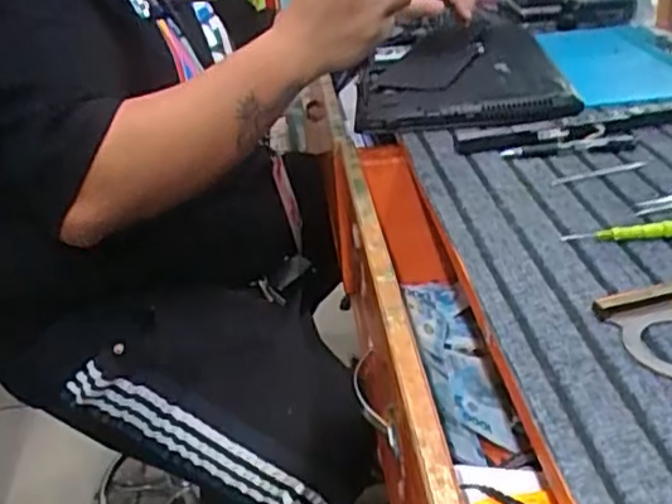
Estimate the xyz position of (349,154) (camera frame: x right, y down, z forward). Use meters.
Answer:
(0.015, -0.105, 0.783)

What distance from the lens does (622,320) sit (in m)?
0.472

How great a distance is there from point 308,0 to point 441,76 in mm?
297

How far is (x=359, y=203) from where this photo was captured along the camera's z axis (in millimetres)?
673

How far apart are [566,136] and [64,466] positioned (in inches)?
46.35

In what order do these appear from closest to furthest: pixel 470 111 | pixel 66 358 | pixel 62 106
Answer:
pixel 62 106 → pixel 470 111 → pixel 66 358

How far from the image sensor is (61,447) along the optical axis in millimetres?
1478

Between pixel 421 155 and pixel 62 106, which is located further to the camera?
pixel 421 155

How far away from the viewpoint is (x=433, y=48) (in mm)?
1047

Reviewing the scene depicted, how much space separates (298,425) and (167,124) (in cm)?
32.5

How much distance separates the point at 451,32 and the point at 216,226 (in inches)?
18.82

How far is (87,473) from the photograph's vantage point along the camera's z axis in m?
1.396

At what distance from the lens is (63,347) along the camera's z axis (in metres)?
0.907

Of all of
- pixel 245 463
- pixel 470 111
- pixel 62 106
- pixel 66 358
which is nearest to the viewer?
pixel 62 106

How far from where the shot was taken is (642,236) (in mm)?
562

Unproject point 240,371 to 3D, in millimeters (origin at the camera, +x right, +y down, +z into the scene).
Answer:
(-103, 128, 785)

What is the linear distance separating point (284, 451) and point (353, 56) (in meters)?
0.408

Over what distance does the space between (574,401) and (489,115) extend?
460 mm

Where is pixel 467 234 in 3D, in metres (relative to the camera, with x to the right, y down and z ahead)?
(0.108, -0.014, 0.598)

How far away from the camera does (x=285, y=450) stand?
76.0cm

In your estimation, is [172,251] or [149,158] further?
[172,251]

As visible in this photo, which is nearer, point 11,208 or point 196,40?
point 11,208

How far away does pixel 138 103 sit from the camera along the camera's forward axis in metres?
0.651
